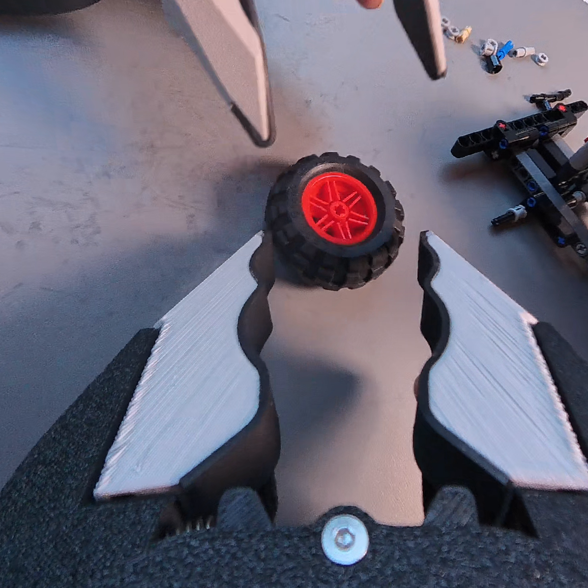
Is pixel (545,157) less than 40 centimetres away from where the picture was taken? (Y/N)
Y.
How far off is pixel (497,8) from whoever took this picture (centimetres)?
About 25.2 centimetres.
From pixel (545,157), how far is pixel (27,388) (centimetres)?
About 25.3 centimetres.
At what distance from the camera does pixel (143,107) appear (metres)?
About 0.183 metres.
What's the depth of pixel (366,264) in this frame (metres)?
About 0.149 metres.
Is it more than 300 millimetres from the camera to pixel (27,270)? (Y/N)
N.
